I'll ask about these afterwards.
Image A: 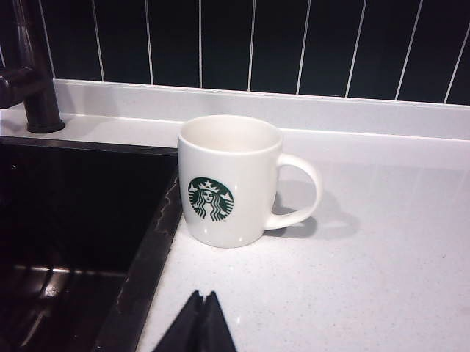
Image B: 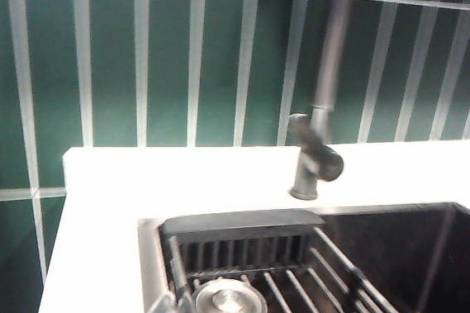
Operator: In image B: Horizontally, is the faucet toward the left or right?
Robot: right
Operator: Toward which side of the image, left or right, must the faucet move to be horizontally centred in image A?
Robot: right
